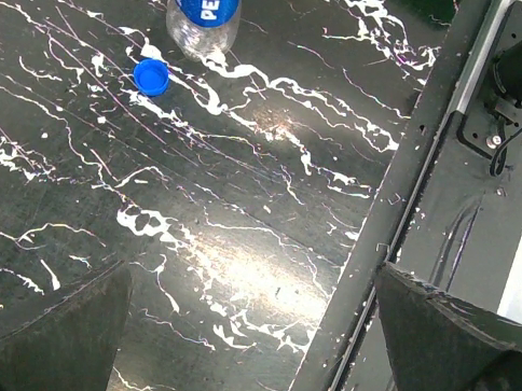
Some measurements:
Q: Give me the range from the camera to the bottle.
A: 32.8 cm
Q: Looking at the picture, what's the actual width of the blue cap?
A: 3.1 cm
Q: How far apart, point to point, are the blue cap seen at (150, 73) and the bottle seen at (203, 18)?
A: 8.2 cm
